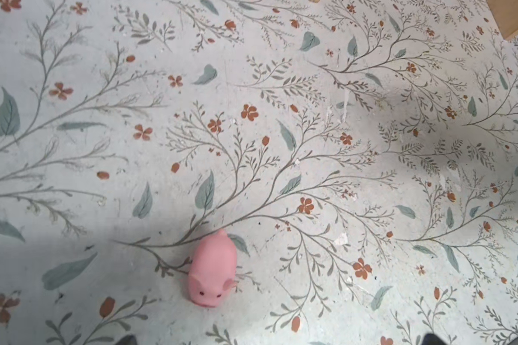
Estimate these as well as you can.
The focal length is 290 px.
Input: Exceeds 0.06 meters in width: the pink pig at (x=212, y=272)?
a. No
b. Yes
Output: a.
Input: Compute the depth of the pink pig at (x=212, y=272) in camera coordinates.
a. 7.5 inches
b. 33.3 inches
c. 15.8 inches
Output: a.
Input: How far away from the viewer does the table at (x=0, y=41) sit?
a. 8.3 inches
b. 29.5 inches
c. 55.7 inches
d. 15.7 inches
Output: a.
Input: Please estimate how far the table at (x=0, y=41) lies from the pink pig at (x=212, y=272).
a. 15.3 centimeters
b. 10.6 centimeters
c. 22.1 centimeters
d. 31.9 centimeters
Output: c.
